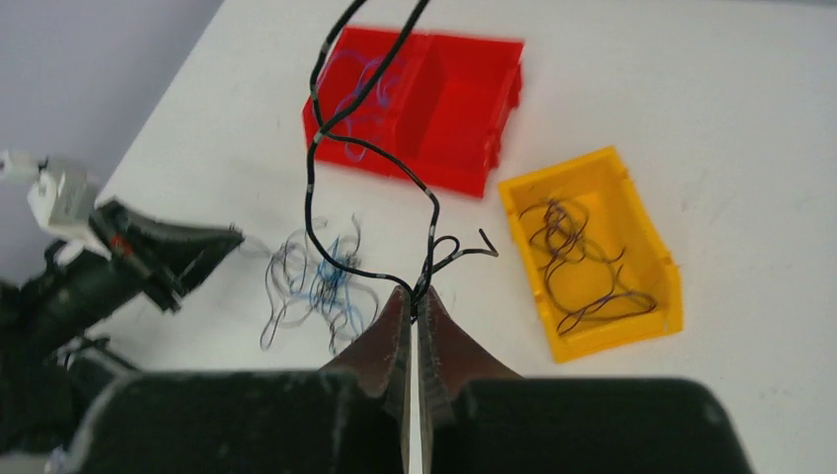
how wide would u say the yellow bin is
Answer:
12.1 centimeters
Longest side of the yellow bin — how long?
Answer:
18.0 centimeters
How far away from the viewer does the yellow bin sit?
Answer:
44.5 centimeters
